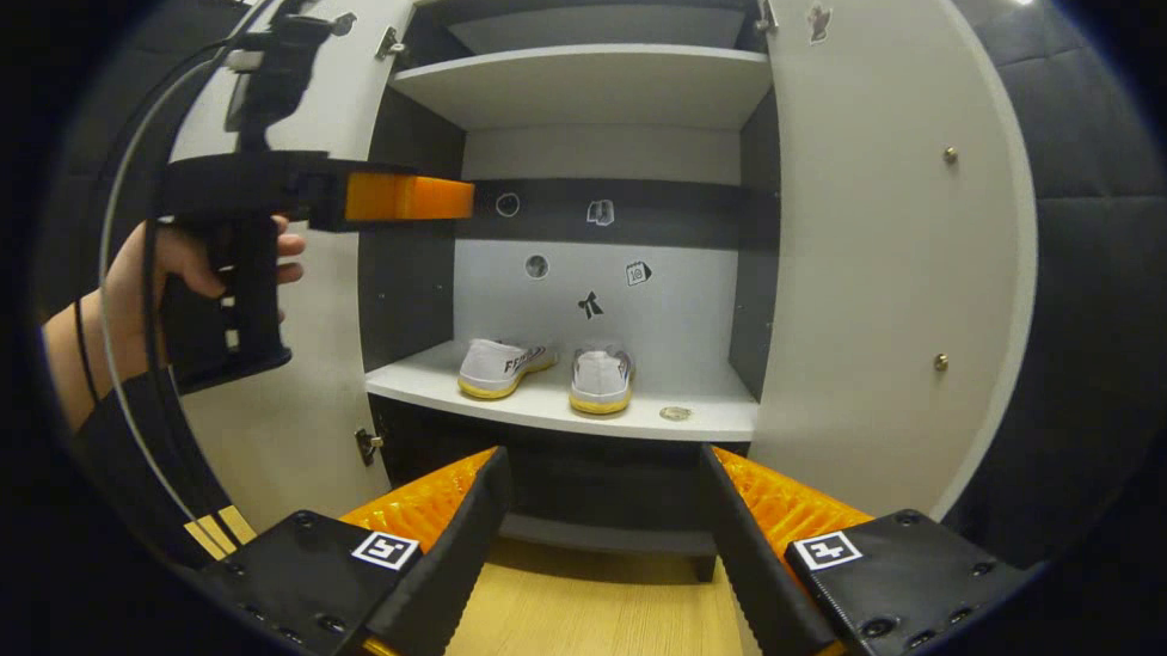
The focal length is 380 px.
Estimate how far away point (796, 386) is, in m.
0.274
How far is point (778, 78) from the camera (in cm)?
30.1
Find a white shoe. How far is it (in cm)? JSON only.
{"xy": [601, 365], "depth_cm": 37.0}
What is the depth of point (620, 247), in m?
0.613
